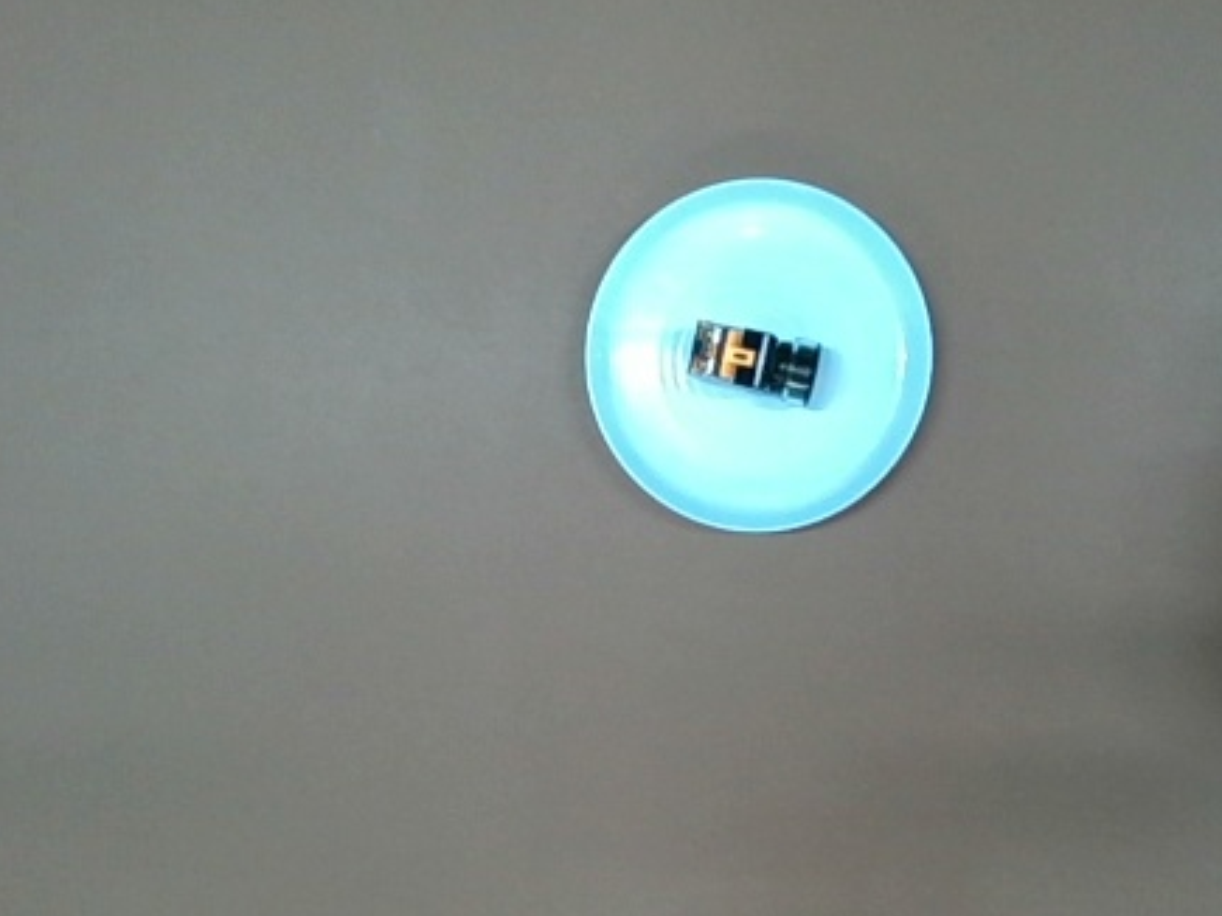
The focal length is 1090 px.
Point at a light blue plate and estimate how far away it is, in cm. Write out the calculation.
Location: (779, 257)
Edges: (758, 181), (758, 529)
Size in the image = 529 - 181 = 348 px
Real size ~ 18.4 cm
Distance = focal length * real size / size in the image = 1090 * 18.4 / 348 = 57.6 cm
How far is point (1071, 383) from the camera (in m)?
0.59
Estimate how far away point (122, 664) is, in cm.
64.0
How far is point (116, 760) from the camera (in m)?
0.65
